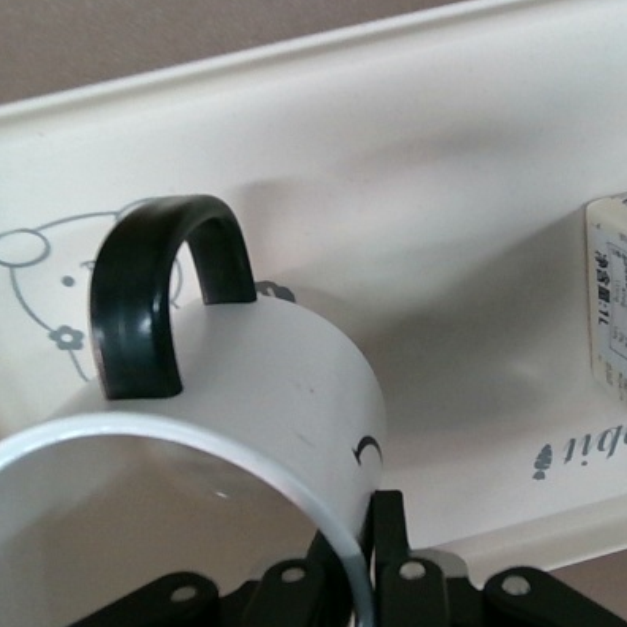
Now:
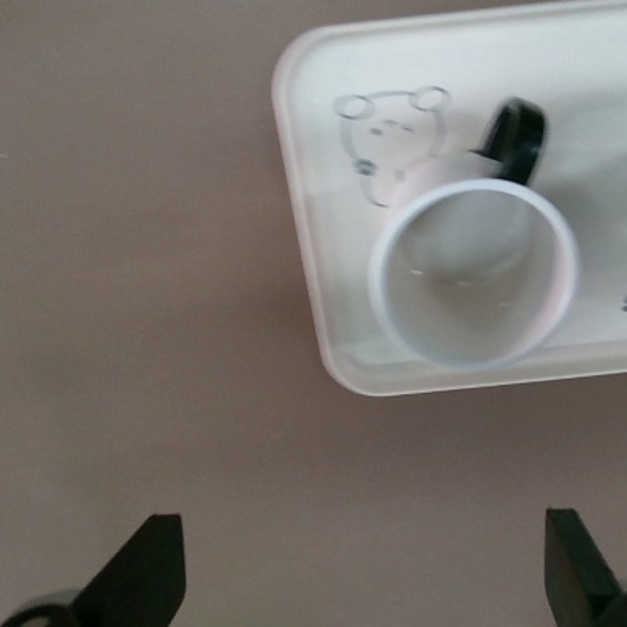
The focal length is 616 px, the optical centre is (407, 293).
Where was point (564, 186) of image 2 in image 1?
[406, 310]
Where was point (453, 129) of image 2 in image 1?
hidden
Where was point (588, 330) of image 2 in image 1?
[487, 513]
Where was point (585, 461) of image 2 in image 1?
out of view
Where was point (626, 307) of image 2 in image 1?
[538, 474]
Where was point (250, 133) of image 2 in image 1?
out of view
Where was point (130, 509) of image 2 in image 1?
out of view
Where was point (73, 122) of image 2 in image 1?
out of view
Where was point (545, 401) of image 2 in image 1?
hidden
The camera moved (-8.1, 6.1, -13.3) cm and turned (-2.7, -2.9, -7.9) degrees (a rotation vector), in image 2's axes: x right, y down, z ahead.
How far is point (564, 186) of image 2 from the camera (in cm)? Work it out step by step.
Match in image 1: (406, 310)
Lens distortion: small
With the camera's turn undone = (406, 310) rotated by (2.7, 2.9, 7.9) degrees = (437, 283)
Parallax in x = 437 - 564 = -127 px
Pixels from centre = 437 - 407 = 30 px
Depth = (focal length * move right - pixels from centre * move ahead) / parallax = (616 * (-8.1) - 30 * (-13.3)) / (-127) = (-4989.6 - (-399)) / (-127) = -4590.6 / (-127) = 36.1 cm
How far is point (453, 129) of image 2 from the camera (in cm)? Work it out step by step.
Match in image 1: hidden, so can't triangulate
Depth by eye ~ 33.8 cm
